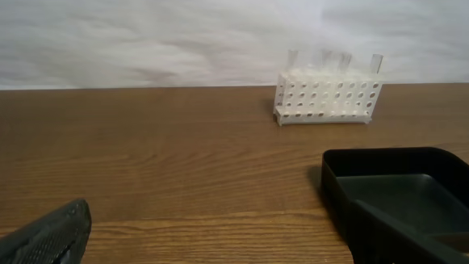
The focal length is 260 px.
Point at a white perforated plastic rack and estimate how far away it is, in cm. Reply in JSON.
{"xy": [328, 94], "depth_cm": 46.7}
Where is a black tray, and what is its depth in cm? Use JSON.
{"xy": [416, 183], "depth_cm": 35.6}
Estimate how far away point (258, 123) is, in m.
0.493
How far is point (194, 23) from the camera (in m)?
0.563
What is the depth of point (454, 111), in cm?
55.2
